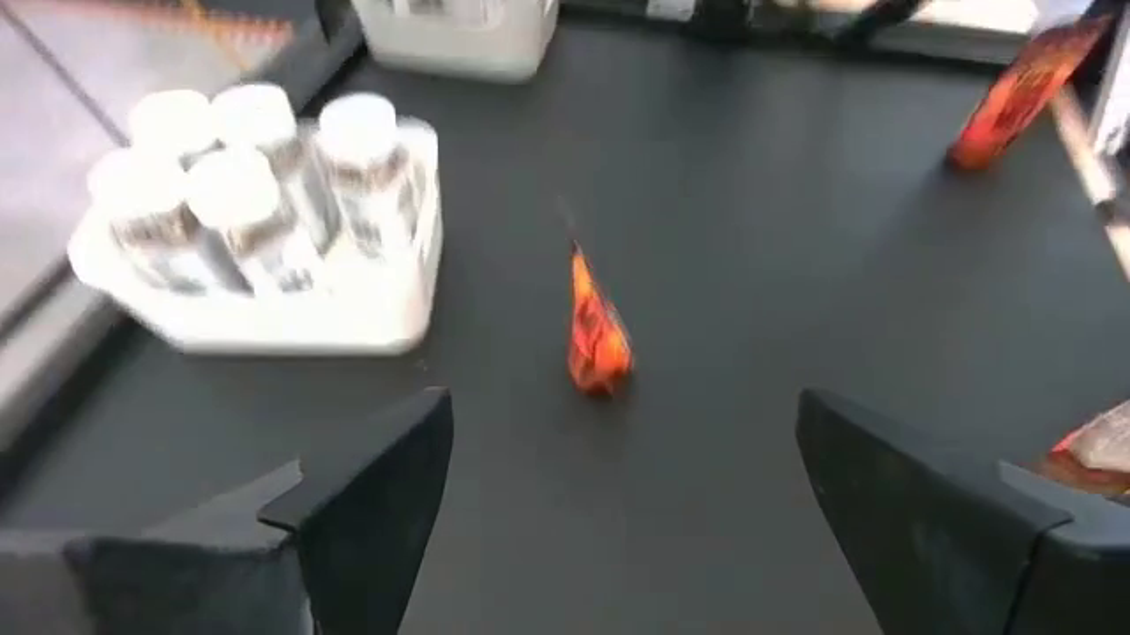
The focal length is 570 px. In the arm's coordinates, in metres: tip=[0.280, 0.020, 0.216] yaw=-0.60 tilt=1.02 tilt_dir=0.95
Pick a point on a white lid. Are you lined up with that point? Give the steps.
White lid: at (253, 113)
Where the gripper would land if it went straight down: below the picture
Error right in the picture ~ -0.197 m
Error up in the picture ~ 0.256 m
Picture right, in the arm's axes = (cos(yaw), sin(yaw)) = (cos(-0.60), sin(-0.60)) = (0.825, -0.565)
Picture up, in the arm's axes = (-sin(yaw), cos(yaw)) = (0.565, 0.825)
Move = error right * picture right + error up * picture up = -0.197 * (0.825, -0.565) + 0.256 * (0.565, 0.825) = (-0.018, 0.323) m
Target = tip + move = (0.280, 0.020) + (-0.018, 0.323) = (0.262, 0.343) m
Length of the move = sqrt((-0.018)**2 + 0.323**2) = 0.324 m
Lined up (within 0.02 m)? 0.324 >= 0.02, so no
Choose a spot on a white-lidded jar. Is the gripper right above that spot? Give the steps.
White-lidded jar: at (237, 203)
Where the gripper would land if it went straight down: below the picture
Error right in the picture ~ -0.183 m
Error up in the picture ~ 0.183 m
Picture right, in the arm's axes = (cos(yaw), sin(yaw)) = (cos(-0.60), sin(-0.60)) = (0.825, -0.565)
Picture up, in the arm's axes = (-sin(yaw), cos(yaw)) = (0.565, 0.825)
Move = error right * picture right + error up * picture up = -0.183 * (0.825, -0.565) + 0.183 * (0.565, 0.825) = (-0.048, 0.254) m
Target = tip + move = (0.280, 0.020) + (-0.048, 0.254) = (0.232, 0.274) m
Length of the move = sqrt((-0.048)**2 + 0.254**2) = 0.258 m
Lined up (within 0.02 m)? 0.258 >= 0.02, so no
